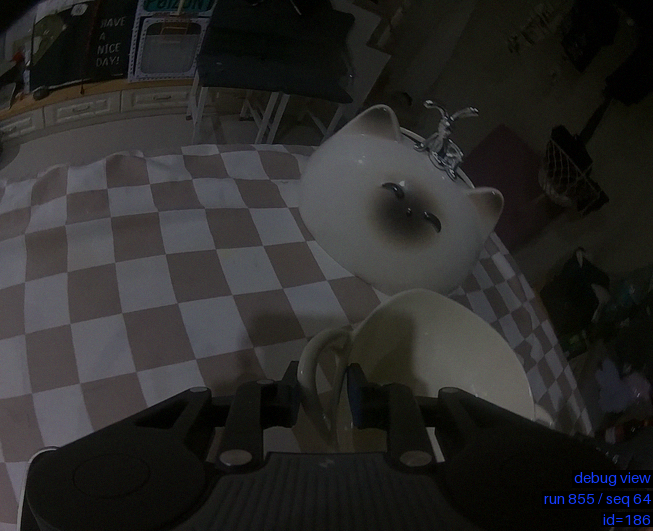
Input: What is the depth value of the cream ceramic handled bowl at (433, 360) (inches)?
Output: Approximately 7.9 inches.
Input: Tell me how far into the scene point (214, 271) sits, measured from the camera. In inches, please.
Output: Approximately 7.6 inches.
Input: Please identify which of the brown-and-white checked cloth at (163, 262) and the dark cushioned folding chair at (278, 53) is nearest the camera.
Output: The brown-and-white checked cloth.
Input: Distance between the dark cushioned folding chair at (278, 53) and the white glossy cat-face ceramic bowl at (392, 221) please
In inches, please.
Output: Approximately 63.8 inches.
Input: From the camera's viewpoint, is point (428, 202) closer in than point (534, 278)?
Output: Yes.
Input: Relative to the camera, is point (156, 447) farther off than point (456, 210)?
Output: No.
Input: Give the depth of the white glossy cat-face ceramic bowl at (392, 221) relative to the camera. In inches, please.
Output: Approximately 8.0 inches.
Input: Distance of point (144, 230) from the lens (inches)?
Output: Approximately 7.2 inches.
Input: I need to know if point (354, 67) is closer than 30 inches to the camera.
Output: No.
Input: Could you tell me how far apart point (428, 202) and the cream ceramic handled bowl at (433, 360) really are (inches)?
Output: Approximately 4.2 inches.
